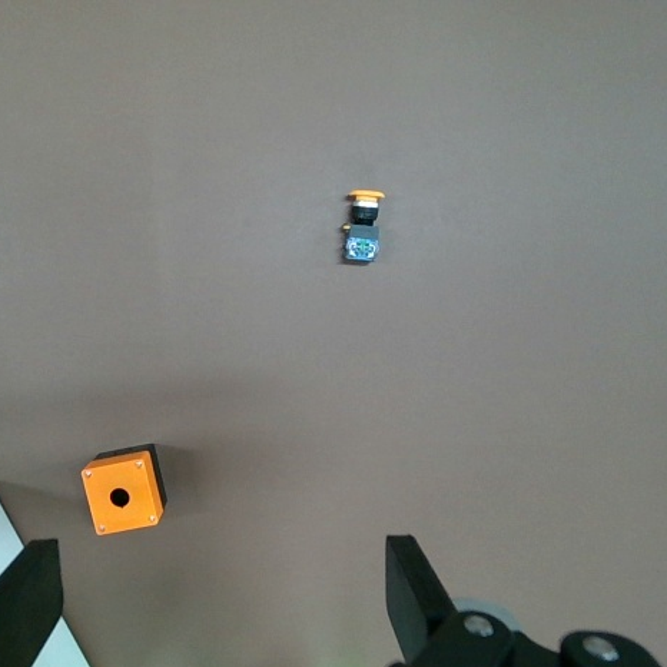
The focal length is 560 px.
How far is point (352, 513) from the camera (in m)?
0.675
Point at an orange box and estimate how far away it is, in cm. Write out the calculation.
Pixel: (123, 485)
Edge pixels: (116, 452), (132, 529)
Size in the image = √((132 - 116)² + (529 - 452)²) = 79 px
Physical size ≈ 8.8 cm
Depth = focal length · physical size / size in the image = 560 · 8.8 / 79 = 62.4 cm
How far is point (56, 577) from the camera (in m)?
0.148
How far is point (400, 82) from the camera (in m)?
0.614
